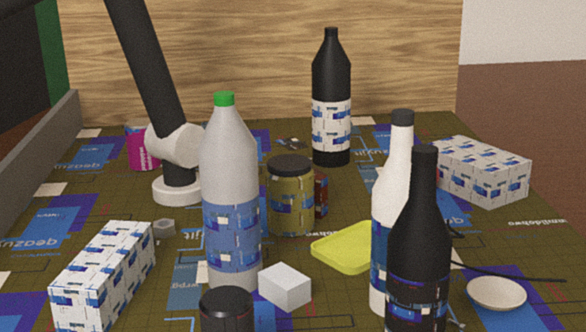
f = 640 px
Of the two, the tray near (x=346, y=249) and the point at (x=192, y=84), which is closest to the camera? tray near (x=346, y=249)
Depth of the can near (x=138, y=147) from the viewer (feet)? 4.7
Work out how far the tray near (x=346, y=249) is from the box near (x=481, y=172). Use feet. 1.1
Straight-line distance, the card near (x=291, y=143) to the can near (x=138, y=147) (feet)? 1.3
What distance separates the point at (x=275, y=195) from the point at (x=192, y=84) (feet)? 2.4
